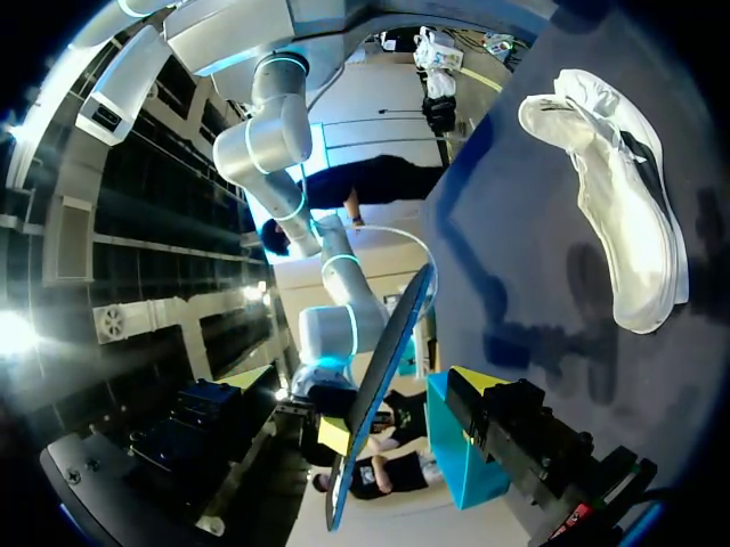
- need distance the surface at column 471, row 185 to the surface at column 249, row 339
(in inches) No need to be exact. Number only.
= 211
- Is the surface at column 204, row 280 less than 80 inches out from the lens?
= No.
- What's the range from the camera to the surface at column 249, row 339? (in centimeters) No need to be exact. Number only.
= 483
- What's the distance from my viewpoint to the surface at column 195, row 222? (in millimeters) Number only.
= 3611
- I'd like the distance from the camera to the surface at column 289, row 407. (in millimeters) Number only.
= 235
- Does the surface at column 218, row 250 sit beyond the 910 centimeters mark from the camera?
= No.
